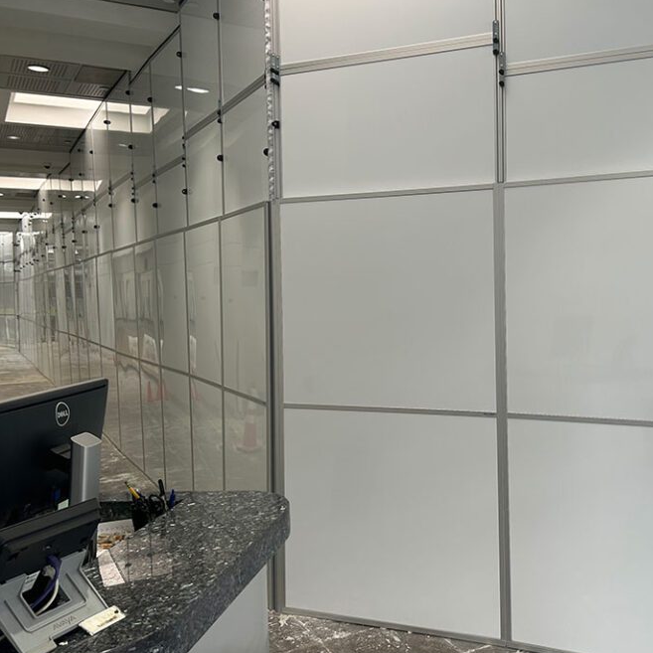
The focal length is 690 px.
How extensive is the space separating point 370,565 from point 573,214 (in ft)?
6.21

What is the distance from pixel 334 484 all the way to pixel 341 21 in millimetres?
2251

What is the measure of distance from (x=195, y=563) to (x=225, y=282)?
2.61 metres

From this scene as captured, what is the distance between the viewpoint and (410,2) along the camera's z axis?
10.2ft

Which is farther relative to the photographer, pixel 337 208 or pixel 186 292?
pixel 186 292

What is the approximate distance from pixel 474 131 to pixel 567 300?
846 mm

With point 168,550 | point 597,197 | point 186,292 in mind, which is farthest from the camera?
point 186,292

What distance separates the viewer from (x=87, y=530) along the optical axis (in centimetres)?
135

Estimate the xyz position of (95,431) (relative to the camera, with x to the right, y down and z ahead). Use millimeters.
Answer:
(-621, 283, 1861)

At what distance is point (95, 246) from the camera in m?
7.72

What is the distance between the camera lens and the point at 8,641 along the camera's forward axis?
1.27 m

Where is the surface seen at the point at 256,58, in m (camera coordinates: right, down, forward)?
(-0.36, -1.39, 3.53)

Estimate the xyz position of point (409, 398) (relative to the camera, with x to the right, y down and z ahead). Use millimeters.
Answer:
(393, 337, 3238)

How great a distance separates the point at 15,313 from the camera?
20.1 metres

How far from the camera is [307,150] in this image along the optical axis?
3360 mm

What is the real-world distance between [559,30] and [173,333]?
3366mm

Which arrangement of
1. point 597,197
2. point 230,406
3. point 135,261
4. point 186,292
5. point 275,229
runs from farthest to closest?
point 135,261 > point 186,292 > point 230,406 > point 275,229 > point 597,197

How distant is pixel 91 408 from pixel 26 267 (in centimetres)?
1513

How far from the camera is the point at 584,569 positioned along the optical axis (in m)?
2.96

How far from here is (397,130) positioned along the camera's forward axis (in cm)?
319

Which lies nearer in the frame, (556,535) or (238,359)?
(556,535)

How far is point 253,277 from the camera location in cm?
366

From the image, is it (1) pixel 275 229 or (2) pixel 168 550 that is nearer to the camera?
(2) pixel 168 550
